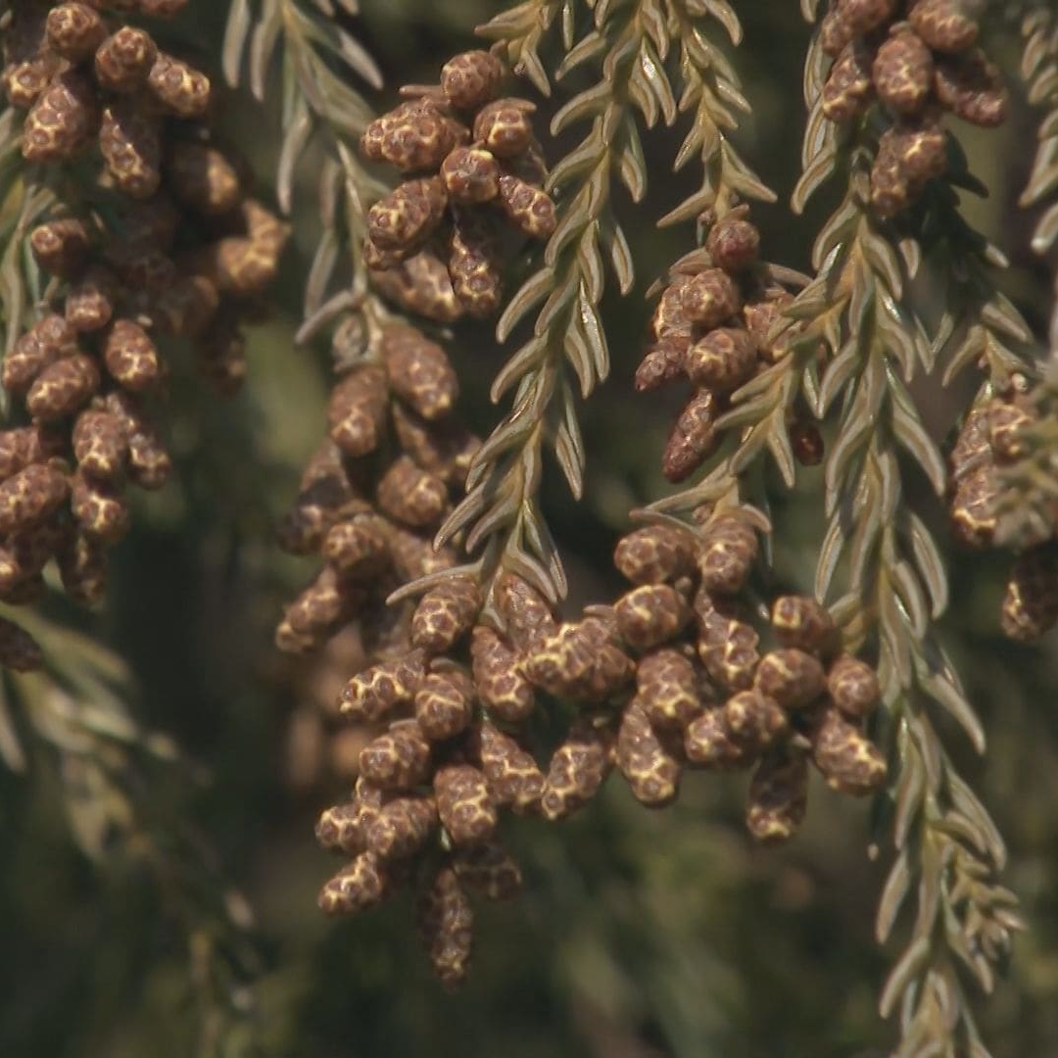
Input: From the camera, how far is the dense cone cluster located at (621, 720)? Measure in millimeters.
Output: Estimated at 209mm.
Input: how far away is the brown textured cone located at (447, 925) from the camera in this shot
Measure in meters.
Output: The brown textured cone located at (447, 925) sits about 0.215m away.
